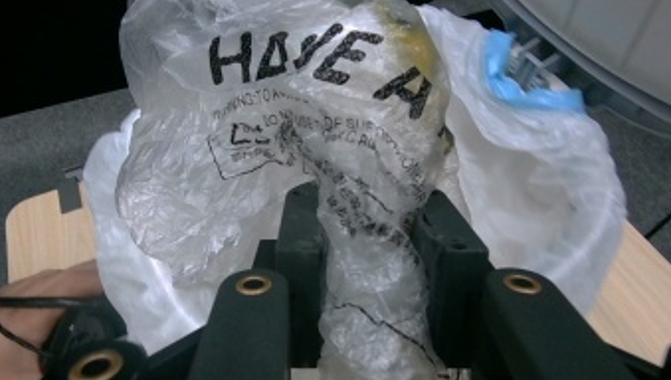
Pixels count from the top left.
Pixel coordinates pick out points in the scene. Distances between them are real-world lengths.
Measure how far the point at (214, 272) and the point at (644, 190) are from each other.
58.9 inches
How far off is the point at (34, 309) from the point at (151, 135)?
8.1 inches
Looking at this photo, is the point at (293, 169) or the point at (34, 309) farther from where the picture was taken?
the point at (34, 309)
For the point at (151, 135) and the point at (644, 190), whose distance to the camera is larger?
the point at (644, 190)
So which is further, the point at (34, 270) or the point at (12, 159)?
the point at (12, 159)
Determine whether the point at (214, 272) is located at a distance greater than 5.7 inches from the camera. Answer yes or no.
no
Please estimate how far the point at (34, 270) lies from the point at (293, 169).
16.6 inches
